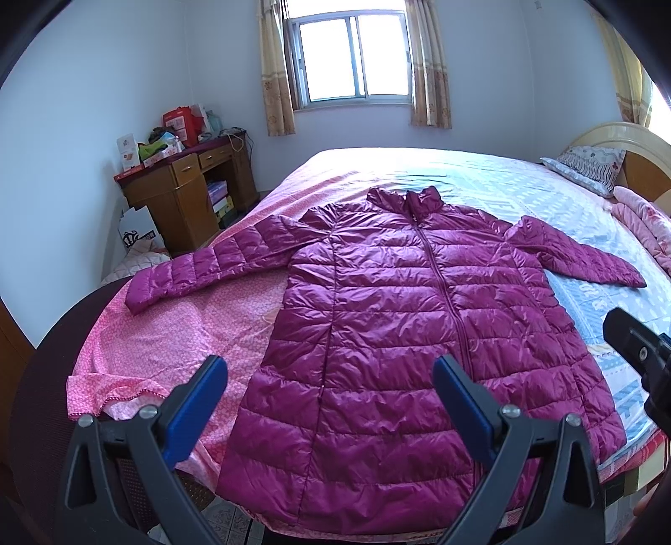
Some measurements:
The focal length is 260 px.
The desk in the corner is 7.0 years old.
Is the long magenta quilted puffer coat at (x=402, y=335) less than 40 centimetres from the camera? Reply YES or NO.
YES
So how far away from us is point (x=379, y=351) in this picture (cm)? Digits only.
24.5
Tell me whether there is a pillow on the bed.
Yes, there is a pillow near the headboard.
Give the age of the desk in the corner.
The desk is 7.0 years old.
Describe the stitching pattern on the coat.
Horizontal quilted bands
Less than 20 centimetres from the camera: is that where point (x=124, y=317) is? Reply YES or NO.
NO
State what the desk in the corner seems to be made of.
The desk seems to be made of wood.
